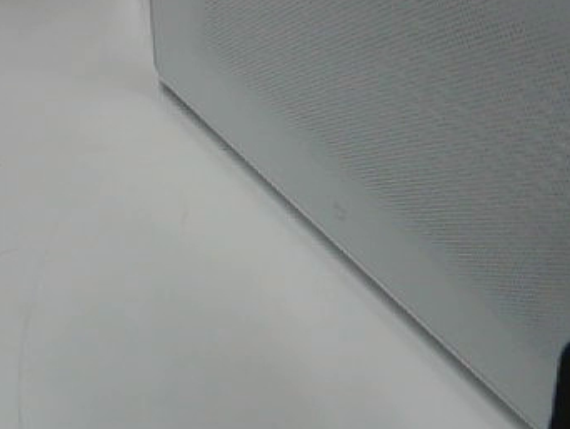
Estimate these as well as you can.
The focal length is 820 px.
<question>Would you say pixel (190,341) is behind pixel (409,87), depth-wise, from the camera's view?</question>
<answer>yes</answer>
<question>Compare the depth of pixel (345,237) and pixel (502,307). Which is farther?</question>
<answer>pixel (345,237)</answer>
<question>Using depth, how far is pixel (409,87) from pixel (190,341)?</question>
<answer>17.3 cm</answer>
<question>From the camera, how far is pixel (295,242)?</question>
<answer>47.0 cm</answer>
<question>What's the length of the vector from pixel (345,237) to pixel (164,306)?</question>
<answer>10.5 cm</answer>
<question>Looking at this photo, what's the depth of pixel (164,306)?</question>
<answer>43.7 cm</answer>
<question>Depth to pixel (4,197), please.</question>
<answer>47.9 cm</answer>
